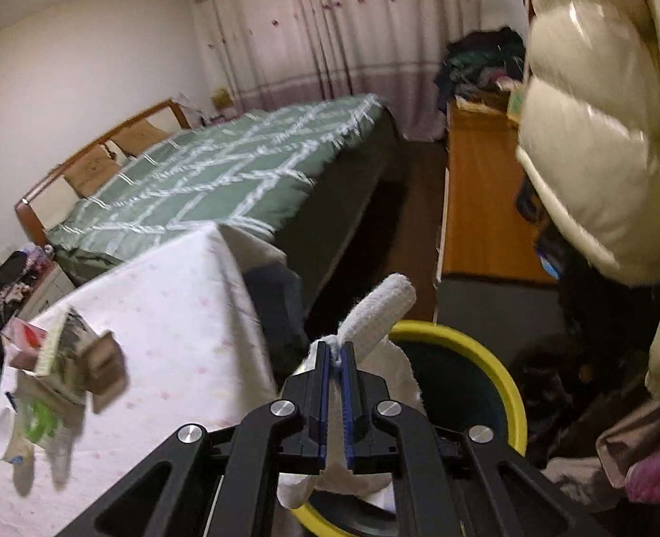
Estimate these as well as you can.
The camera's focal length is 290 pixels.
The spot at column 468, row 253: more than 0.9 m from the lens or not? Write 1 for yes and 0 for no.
0
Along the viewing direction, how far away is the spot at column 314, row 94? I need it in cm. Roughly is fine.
Roughly 261 cm from the viewpoint.
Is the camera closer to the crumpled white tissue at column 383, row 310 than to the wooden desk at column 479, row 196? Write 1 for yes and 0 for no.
1
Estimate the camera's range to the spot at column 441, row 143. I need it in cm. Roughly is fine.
Close to 249 cm.
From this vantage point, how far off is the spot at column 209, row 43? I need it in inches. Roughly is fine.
The depth is 96 in.
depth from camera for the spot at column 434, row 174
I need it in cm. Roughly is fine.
Depth: 206 cm.
